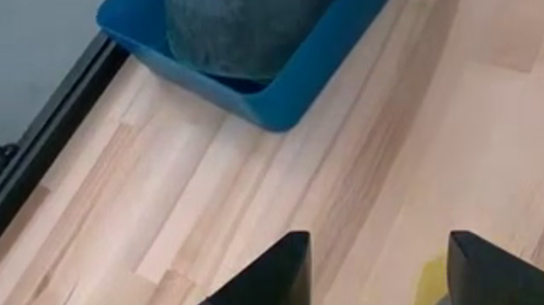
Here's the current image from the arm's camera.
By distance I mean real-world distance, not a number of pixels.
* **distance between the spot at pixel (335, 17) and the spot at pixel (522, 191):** 7 in
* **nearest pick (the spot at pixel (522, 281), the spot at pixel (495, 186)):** The spot at pixel (522, 281)
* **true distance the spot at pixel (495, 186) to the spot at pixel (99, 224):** 12 in
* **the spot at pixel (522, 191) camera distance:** 14 in
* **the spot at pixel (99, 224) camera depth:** 18 in
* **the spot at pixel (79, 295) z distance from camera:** 17 in
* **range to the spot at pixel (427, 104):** 16 in
